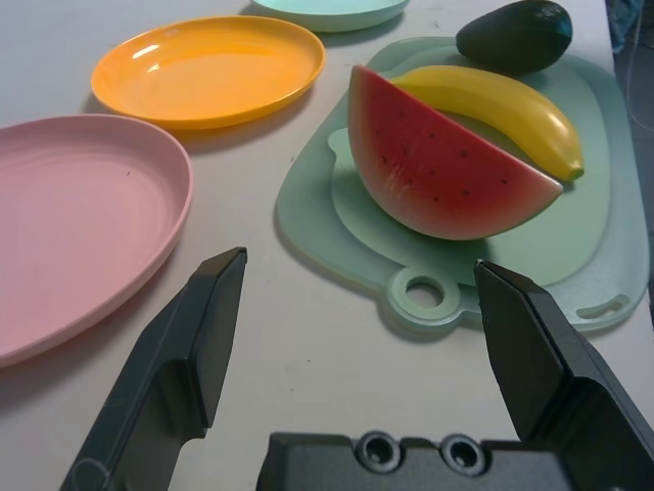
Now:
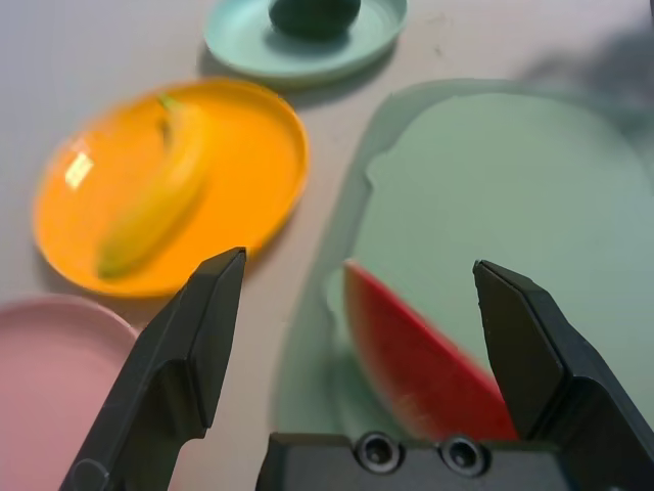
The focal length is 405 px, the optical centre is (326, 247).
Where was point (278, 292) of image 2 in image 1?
[289, 141]
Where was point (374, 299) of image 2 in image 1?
[374, 82]
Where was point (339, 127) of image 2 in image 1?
[351, 57]
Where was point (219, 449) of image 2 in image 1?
[226, 226]
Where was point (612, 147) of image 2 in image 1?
[570, 77]
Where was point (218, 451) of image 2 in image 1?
[225, 227]
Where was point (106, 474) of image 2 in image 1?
on the gripper
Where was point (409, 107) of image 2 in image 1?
[409, 50]
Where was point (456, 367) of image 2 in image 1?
[433, 114]
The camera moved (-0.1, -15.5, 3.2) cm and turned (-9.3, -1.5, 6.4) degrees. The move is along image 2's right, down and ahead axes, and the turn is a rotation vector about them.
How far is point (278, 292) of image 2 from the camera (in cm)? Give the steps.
Same point in image 1: (289, 141)
Lens distortion: small
Corrected for the turn = (289, 141) rotated by (9.3, 1.5, -6.4) degrees = (282, 72)
Shift in y = 72 - 292 = -220 px
Pixels from centre = 72 - 247 = -175 px
Depth = (focal length * move down - pixels from centre * move ahead) / shift = (405 * (-15.5) - (-175) * 3.2) / (-220) = (-6277.5 - (-560)) / (-220) = -5717.5 / (-220) = 26.0 cm
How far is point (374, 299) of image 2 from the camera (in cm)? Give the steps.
Same point in image 1: (374, 82)
Lens distortion: small
Corrected for the turn = (374, 82) rotated by (9.3, 1.5, -6.4) degrees = (365, -7)
Shift in y = -7 - 299 = -306 px
Pixels from centre = -7 - 247 = -254 px
Depth = (focal length * move down - pixels from centre * move ahead) / shift = (405 * (-15.5) - (-254) * 3.2) / (-306) = (-6277.5 - (-812.8)) / (-306) = -5464.7 / (-306) = 17.9 cm
